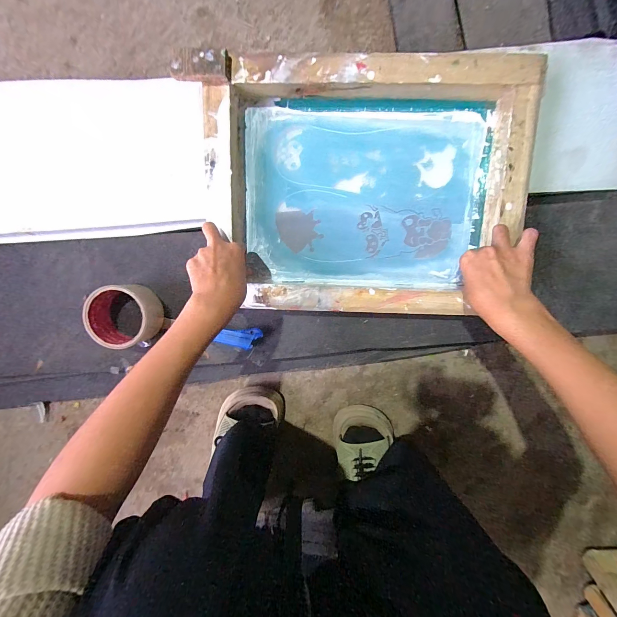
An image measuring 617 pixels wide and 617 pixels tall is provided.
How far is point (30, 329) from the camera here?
43.3cm

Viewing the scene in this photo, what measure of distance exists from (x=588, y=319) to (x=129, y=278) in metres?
0.681

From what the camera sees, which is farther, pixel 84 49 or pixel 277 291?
pixel 84 49

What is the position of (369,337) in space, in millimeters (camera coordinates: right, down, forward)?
(93, 44, 432)

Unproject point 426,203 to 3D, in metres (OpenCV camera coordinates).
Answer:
(0.166, -0.147, 0.398)

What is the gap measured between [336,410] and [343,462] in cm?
8.4

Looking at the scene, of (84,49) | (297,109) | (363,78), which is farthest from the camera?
(84,49)

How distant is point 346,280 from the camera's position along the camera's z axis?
16.51 inches

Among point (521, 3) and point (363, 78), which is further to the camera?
point (521, 3)

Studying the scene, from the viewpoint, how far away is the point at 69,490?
0.210 meters

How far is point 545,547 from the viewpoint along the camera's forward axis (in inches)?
21.20

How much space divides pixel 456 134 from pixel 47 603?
0.578 metres

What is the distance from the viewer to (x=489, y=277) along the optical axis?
31.2cm

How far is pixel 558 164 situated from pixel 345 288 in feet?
1.122

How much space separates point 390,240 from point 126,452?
15.24 inches

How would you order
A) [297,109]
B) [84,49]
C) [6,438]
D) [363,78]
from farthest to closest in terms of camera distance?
1. [6,438]
2. [84,49]
3. [297,109]
4. [363,78]

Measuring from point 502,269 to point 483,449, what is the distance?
1.239ft

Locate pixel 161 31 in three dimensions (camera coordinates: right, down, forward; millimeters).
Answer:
(-222, -419, 427)

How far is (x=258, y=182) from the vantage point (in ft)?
1.316

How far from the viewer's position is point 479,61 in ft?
1.119

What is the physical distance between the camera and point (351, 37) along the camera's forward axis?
1.411ft

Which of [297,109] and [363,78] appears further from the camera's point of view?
[297,109]

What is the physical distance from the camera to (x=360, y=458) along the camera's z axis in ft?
1.516
